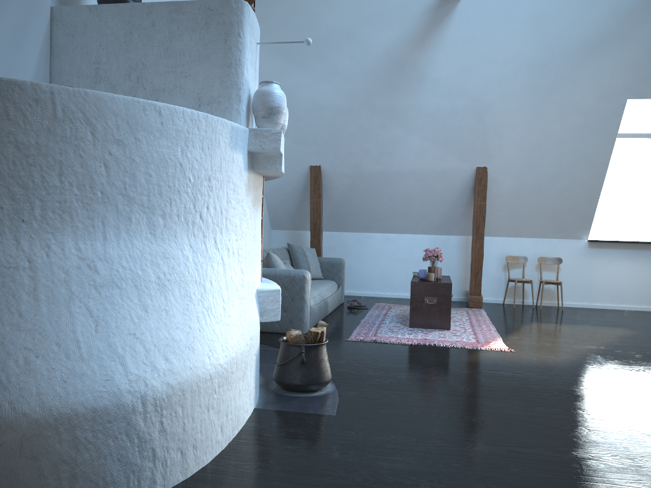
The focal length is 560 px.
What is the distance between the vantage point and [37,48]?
127 inches

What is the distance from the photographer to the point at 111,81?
3283 mm

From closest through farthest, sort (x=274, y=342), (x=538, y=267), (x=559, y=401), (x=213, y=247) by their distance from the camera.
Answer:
(x=213, y=247) < (x=559, y=401) < (x=274, y=342) < (x=538, y=267)

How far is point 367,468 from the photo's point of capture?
97.0 inches

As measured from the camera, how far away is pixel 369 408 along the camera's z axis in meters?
3.28

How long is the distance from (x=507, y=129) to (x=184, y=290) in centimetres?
547

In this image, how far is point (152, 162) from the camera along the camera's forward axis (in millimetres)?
2527

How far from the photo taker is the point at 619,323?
6.63 meters

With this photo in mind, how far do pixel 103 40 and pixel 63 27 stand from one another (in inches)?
10.8

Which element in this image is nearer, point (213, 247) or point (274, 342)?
point (213, 247)

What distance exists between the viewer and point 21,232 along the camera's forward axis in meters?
2.20

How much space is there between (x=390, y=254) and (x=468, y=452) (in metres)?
5.77

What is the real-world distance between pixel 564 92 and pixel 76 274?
596 centimetres

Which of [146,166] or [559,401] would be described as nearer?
[146,166]

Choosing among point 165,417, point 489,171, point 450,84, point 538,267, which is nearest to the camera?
point 165,417

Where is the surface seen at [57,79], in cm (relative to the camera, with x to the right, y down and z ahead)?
(-159, -98, 335)

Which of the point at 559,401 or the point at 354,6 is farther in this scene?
the point at 354,6

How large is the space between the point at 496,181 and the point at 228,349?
222 inches

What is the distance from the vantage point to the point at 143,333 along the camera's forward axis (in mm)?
2255

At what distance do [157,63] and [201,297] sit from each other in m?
1.46

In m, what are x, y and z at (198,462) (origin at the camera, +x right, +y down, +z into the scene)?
(-0.54, 0.93, 2.39)

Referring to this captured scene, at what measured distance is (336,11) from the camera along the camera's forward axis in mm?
6283

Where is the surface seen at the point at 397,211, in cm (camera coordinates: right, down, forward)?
(103, -47, 805)
